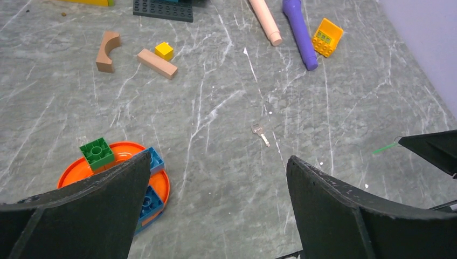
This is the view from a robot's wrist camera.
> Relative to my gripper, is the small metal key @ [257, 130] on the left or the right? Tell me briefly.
For alignment with the small metal key @ [257, 130], the direction of travel is right.
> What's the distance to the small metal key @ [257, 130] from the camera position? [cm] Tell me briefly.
Along the camera's viewing axis, the small metal key @ [257, 130] is 45.2 cm out.
